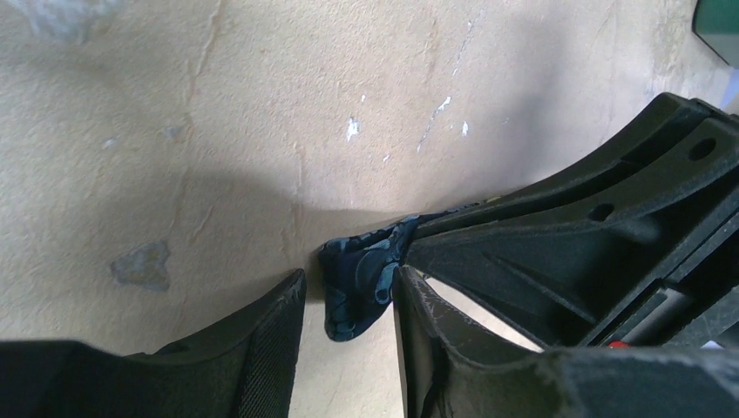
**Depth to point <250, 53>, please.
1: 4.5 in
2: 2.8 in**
1: 4.5 in

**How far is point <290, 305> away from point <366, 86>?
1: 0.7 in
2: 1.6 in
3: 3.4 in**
3: 3.4 in

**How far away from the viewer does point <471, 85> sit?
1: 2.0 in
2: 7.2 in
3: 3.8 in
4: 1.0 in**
2: 7.2 in

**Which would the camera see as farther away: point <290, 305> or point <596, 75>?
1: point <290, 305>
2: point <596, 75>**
2: point <596, 75>

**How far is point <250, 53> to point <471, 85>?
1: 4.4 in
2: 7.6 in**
1: 4.4 in

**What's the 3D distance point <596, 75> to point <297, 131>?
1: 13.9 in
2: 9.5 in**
2: 9.5 in

